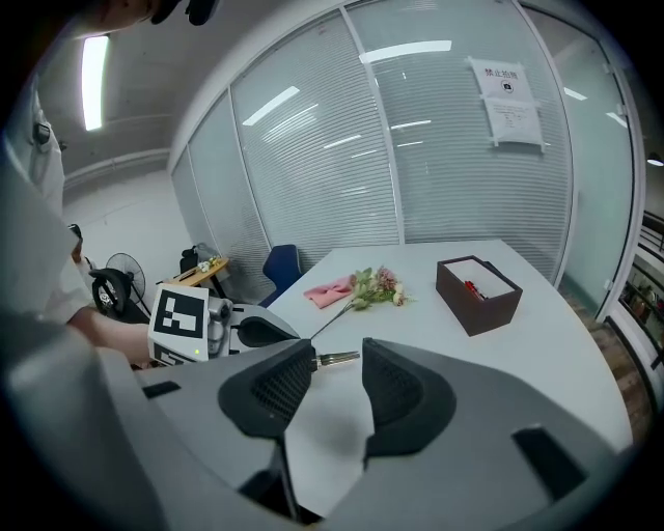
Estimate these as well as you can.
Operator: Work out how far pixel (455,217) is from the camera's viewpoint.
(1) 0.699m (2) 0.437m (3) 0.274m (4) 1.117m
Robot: 1
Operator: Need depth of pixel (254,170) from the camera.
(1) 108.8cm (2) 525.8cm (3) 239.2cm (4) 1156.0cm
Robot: 1
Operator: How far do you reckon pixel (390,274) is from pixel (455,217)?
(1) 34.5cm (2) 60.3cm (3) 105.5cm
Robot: 2
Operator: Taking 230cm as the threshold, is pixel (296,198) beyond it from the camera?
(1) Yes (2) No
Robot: 2
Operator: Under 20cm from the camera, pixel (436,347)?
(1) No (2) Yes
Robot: 1
